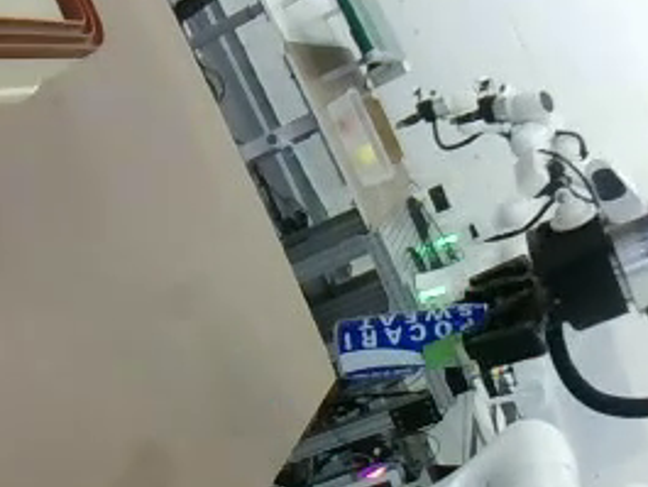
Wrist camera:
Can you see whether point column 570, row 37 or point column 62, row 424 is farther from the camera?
Point column 570, row 37
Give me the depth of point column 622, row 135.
132.0 in
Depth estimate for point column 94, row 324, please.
28.0 in
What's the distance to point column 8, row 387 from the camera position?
22.6 in
